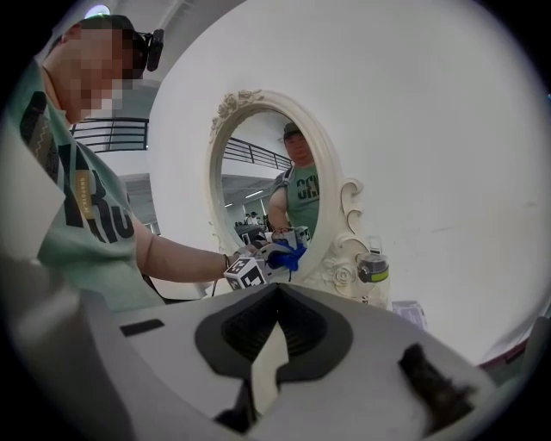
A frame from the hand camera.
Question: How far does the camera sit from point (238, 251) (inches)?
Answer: about 13.8 in

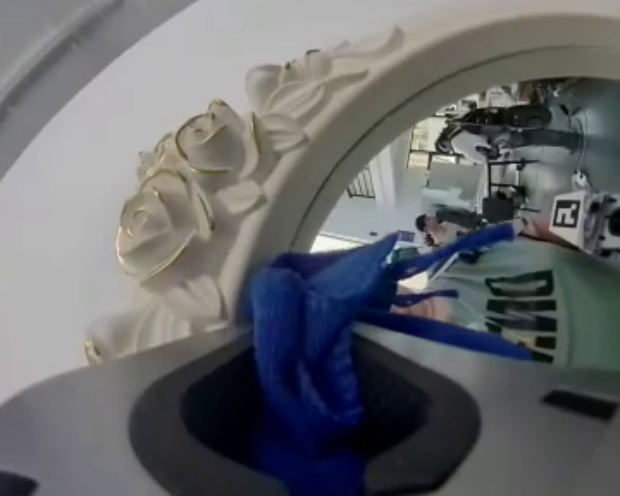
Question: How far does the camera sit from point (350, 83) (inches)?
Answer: about 5.0 in

